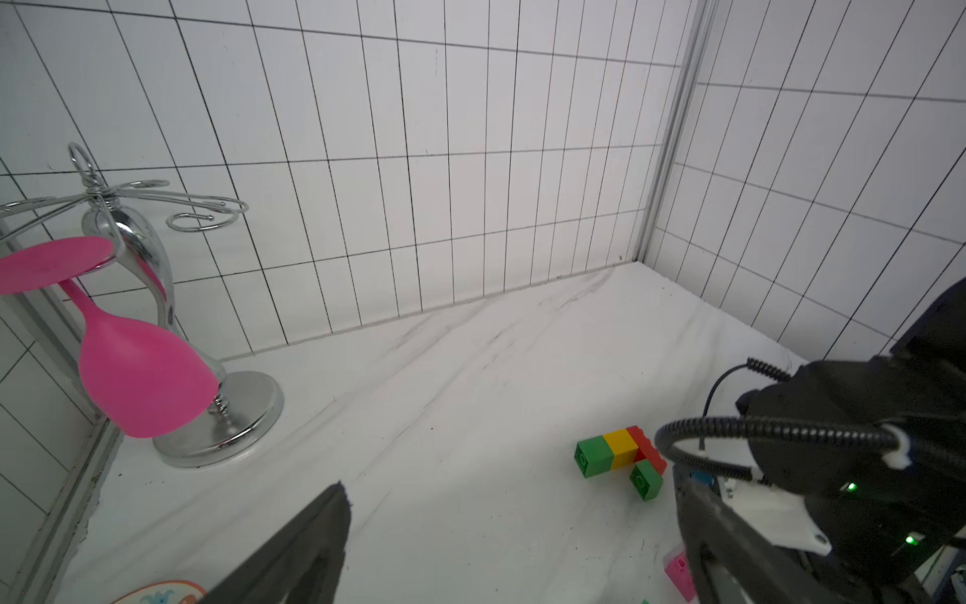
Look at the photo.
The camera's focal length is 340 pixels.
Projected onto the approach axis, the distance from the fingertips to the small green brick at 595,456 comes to 242 millimetres.
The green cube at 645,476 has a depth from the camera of 415 millimetres.
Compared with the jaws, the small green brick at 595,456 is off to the right.
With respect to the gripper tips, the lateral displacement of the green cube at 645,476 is 178 millimetres to the right.
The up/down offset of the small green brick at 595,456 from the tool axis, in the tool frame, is 269 millimetres down.
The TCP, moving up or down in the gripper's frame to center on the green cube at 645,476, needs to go 275 millimetres down.
